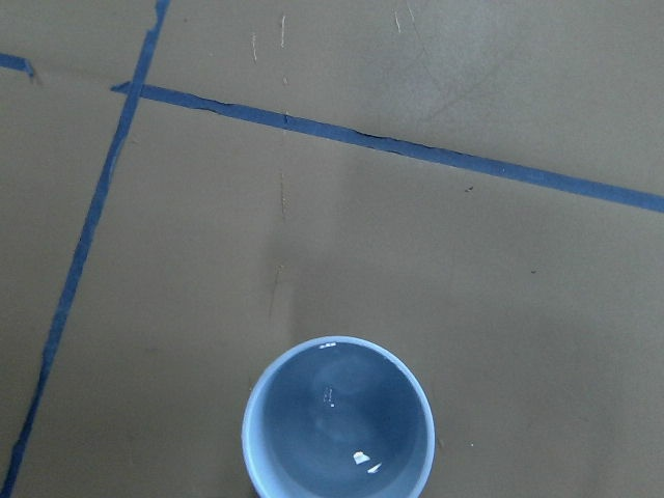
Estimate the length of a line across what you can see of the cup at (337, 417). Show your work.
Actual span ≈ 7.7 cm
Edges: (244, 417), (432, 417)
Apparent span = 432 − 244 = 188 px
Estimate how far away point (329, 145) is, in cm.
32.0
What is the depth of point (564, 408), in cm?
28.6
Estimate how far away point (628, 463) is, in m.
0.279
